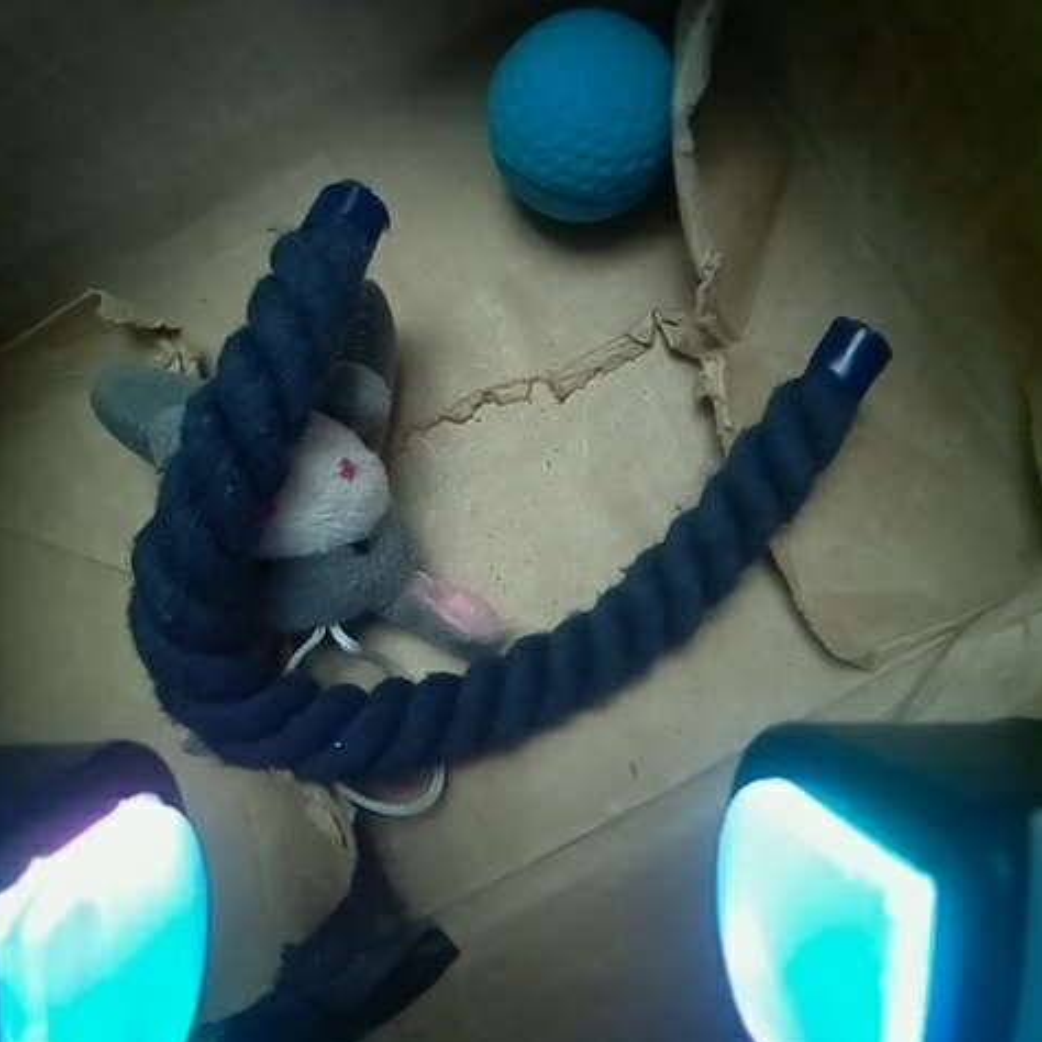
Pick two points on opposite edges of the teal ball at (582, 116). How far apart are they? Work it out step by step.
Real size ≈ 3.5 cm
Edge pixels: (486, 113), (669, 119)
Size in pixels = √((669 − 486)² + (119 − 113)²) = 183 px
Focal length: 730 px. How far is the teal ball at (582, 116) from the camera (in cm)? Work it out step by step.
Distance = focal length × real size / size in pixels = 730 × 3.5 / 183 = 14.0 cm
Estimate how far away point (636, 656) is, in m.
0.138
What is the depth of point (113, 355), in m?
0.158
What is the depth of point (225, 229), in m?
0.166
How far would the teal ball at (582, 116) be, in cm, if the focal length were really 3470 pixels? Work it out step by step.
Distance = focal length × real size / size in pixels = 3470 × 3.5 / 183 = 66.4 cm
